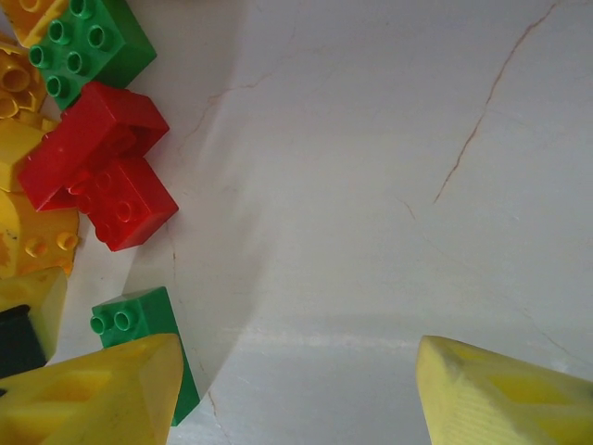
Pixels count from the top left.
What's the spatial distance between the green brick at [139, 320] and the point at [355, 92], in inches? The direct distance between the green brick at [139, 320] and the point at [355, 92] works out to 5.4 in.
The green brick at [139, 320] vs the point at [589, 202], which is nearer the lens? Of the green brick at [139, 320] and the point at [589, 202], the shallower in depth is the point at [589, 202].
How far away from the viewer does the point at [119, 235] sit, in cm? The camera sees the point at [119, 235] at a depth of 16.2 cm.
